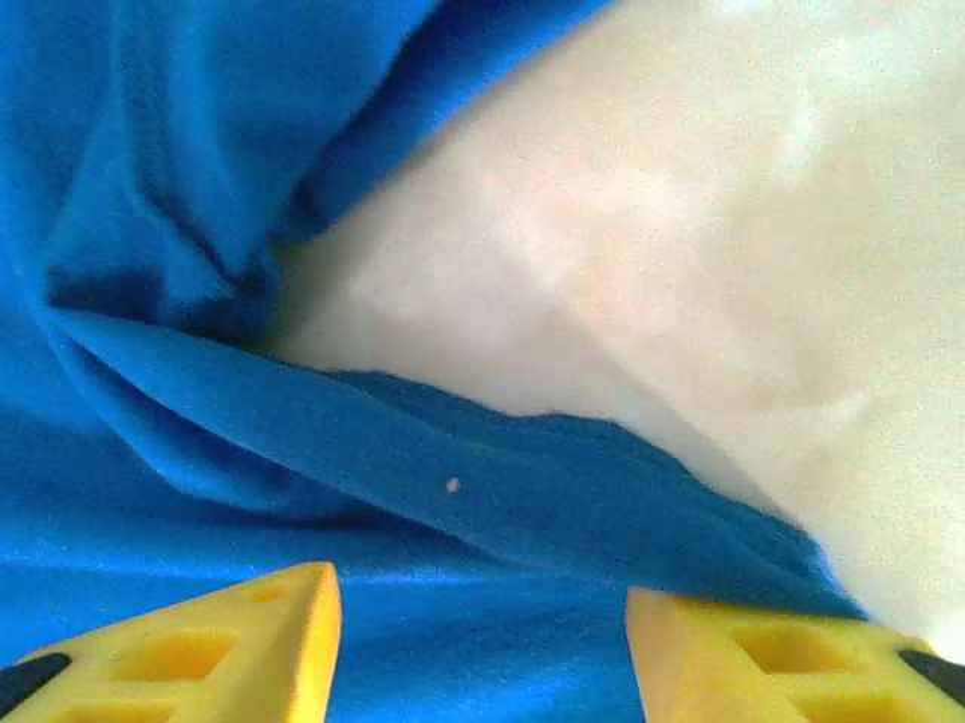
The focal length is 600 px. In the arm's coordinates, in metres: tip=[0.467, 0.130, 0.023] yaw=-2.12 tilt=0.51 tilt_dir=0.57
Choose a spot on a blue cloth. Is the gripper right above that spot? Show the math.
Blue cloth: at (178, 134)
Where the gripper would land: (500, 575)
Error right in the picture ≈ -0.045 m
Error up in the picture ≈ 0.070 m
Picture right, in the arm's axes = (cos(yaw), sin(yaw)) = (cos(-2.12), sin(-2.12)) = (-0.522, -0.853)
Picture up, in the arm's axes = (-sin(yaw), cos(yaw)) = (0.853, -0.522)
Move = error right · picture right + error up · picture up = -0.045 · (-0.522, -0.853) + 0.070 · (0.853, -0.522) = (0.083, 0.002) m
New position = tip + move = (0.467, 0.130) + (0.083, 0.002) = (0.550, 0.132) m
Distance to move = √(0.083² + 0.002²) = 0.083 m
Lined up (within 0.02 m)? 0.083 ≥ 0.02, so no
